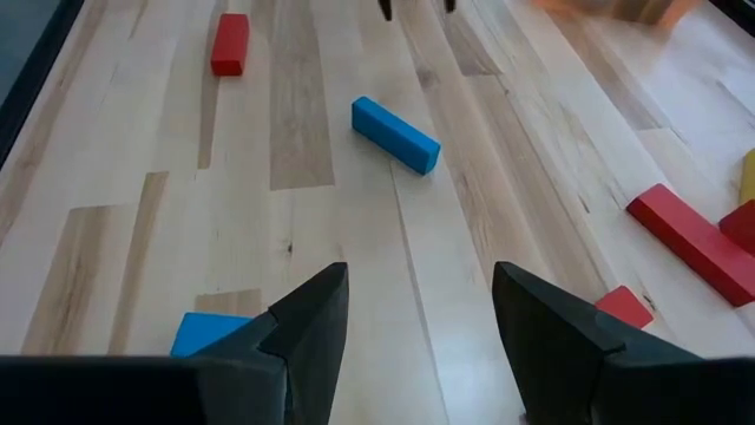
Prompt: Would pulling the blue block at (375,123) toward the red block at (711,254) mean dragging it to the left in the image?
Response: no

Prompt: If the red block at (711,254) were reflected across the gripper in the camera view, which side of the gripper would it end up on, left or right?
Response: left

